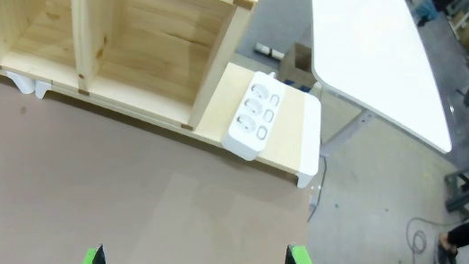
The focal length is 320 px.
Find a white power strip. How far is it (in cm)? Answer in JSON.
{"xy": [245, 140], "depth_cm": 53.0}
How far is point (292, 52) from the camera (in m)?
1.815
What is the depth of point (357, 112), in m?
2.087
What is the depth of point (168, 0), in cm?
53.3
